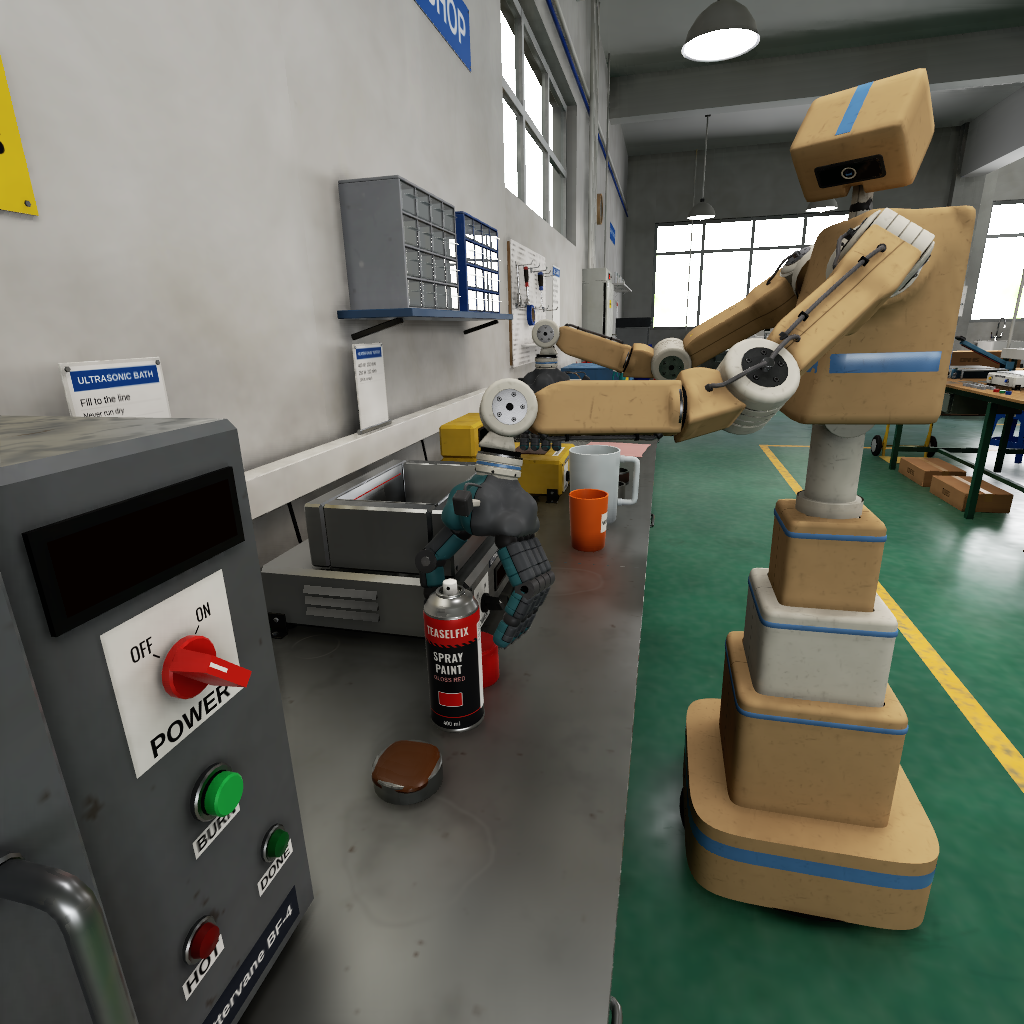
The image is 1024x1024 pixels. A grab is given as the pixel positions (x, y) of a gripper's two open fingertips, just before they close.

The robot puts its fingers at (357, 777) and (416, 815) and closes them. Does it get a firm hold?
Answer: No

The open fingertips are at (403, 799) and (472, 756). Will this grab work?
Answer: No

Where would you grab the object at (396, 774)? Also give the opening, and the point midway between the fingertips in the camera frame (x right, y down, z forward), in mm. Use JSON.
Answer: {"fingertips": [[363, 784], [450, 768]], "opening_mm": 90, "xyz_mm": [-108, 275, 612]}

